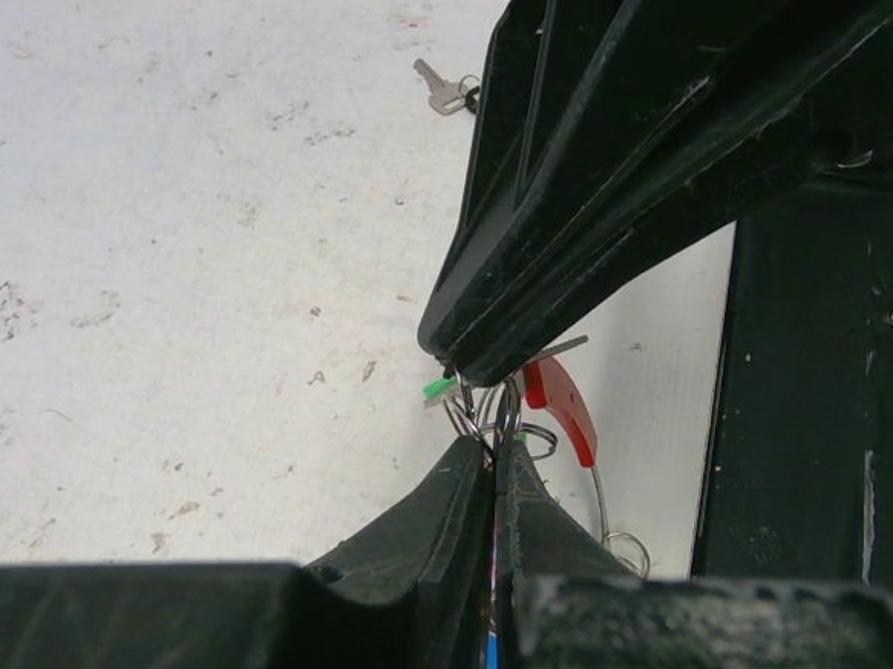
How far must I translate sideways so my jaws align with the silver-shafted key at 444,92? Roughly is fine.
Left: 4 centimetres

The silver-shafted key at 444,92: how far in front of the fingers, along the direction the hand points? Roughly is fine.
Approximately 30 centimetres

